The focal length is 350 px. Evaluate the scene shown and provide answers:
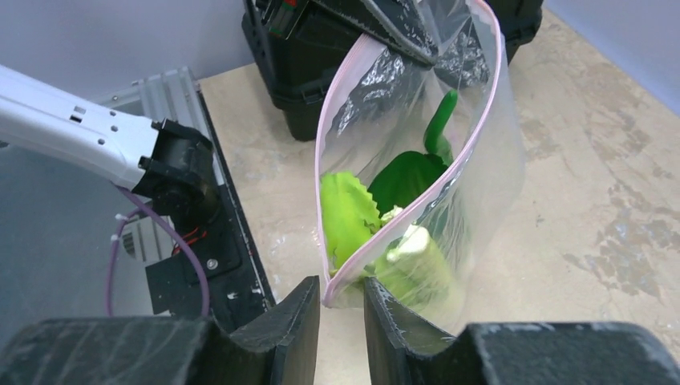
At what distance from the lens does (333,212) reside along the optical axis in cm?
15.4

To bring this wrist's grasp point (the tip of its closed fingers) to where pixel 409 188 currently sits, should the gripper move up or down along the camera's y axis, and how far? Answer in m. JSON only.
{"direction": "up", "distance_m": 0.041}

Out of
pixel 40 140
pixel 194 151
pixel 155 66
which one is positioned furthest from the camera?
pixel 155 66

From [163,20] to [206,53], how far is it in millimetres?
87

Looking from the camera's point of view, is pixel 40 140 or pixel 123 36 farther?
pixel 123 36

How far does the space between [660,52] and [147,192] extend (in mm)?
804

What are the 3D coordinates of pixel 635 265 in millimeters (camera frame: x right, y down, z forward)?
(376, 89, 447)

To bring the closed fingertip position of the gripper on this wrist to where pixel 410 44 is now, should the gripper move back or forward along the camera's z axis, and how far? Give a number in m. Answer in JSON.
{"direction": "forward", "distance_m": 0.043}

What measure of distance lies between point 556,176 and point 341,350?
396 mm

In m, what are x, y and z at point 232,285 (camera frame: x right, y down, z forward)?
(-0.142, 0.111, 0.437)

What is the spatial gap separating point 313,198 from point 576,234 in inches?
14.39

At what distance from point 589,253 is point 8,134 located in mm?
641

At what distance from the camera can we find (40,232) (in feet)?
1.550

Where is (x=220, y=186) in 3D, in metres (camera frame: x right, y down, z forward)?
(-0.183, -0.015, 0.508)

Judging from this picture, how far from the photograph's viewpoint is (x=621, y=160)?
1.726 ft

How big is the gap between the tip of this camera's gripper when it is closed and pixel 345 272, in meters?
0.008

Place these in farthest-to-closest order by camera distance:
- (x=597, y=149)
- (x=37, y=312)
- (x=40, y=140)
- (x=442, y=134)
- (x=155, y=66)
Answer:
(x=155, y=66)
(x=597, y=149)
(x=37, y=312)
(x=40, y=140)
(x=442, y=134)

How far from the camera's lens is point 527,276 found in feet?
1.451

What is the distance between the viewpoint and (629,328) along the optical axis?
0.033 meters

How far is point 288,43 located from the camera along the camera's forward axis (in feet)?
1.280

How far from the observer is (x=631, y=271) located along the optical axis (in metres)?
0.443

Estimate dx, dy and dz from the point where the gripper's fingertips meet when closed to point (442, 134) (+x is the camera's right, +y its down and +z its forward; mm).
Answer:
(62, -75, 69)

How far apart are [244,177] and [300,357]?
1.499 feet

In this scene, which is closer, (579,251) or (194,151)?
(194,151)

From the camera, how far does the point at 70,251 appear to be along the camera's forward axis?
18.03 inches

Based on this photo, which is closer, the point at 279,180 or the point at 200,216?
the point at 200,216

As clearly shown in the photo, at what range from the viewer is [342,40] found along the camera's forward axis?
0.196 metres
